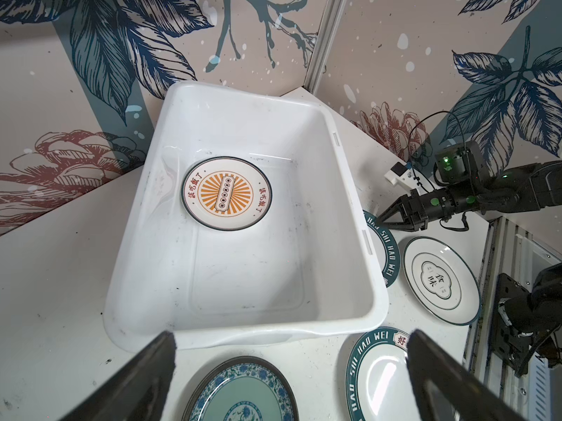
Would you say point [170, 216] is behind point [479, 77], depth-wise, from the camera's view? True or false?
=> false
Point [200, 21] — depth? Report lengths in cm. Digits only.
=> 44.3
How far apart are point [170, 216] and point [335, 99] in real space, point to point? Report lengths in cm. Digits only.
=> 67.5
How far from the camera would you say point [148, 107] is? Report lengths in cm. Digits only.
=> 46.5
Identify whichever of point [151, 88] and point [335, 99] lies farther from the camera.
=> point [335, 99]
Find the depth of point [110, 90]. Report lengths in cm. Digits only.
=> 40.0
